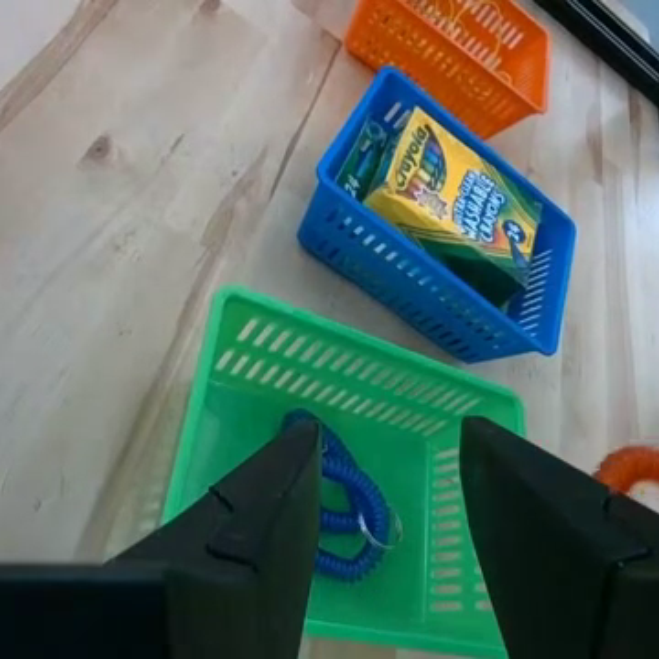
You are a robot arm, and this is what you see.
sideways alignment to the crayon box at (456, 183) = right: 5 centimeters
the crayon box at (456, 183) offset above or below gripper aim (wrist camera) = up: 2 centimeters
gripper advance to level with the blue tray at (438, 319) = 20 centimeters
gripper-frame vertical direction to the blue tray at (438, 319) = down
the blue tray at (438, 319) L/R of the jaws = right
